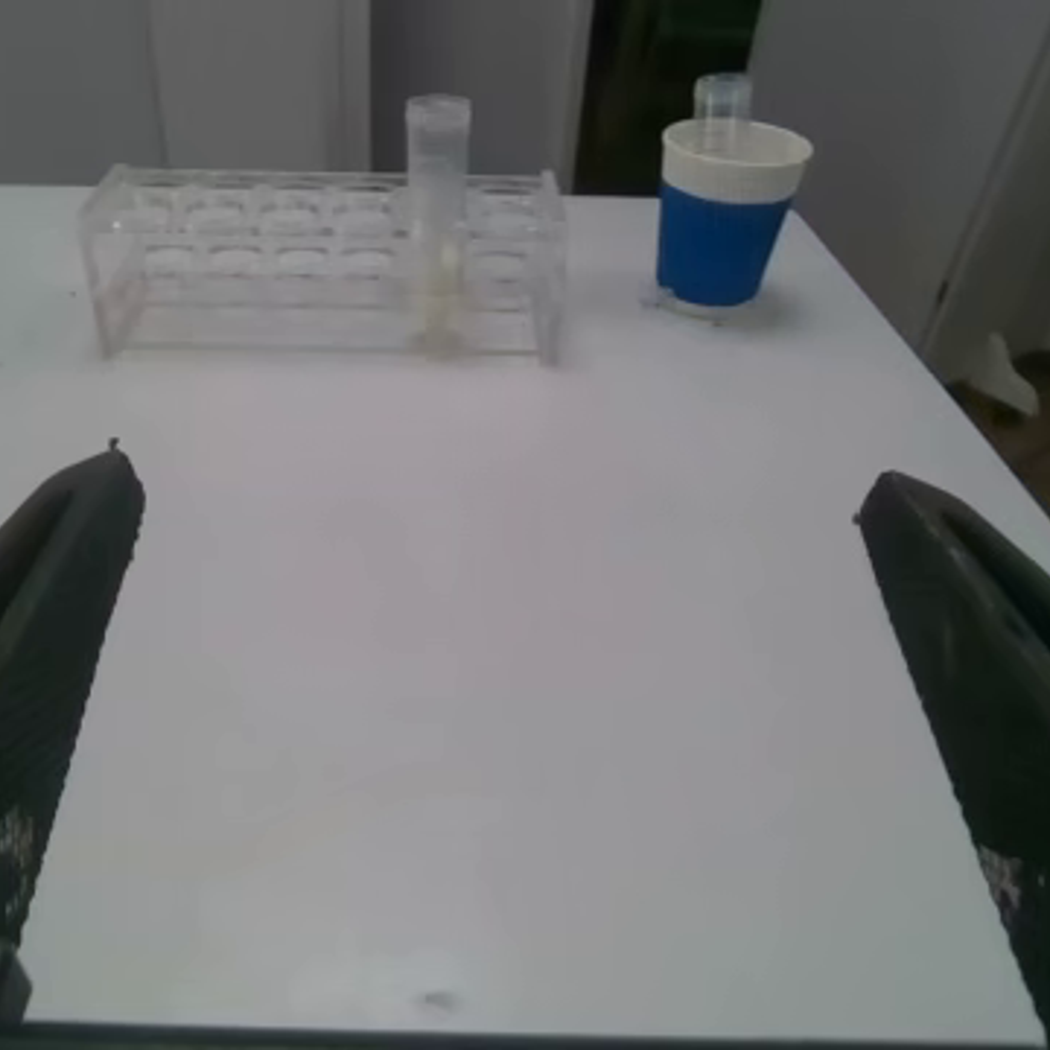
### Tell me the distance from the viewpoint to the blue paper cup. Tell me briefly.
Approximately 478 mm.

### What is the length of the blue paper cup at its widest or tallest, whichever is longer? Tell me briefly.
Roughly 99 mm at its longest.

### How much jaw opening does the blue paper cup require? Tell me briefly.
62 mm or so.

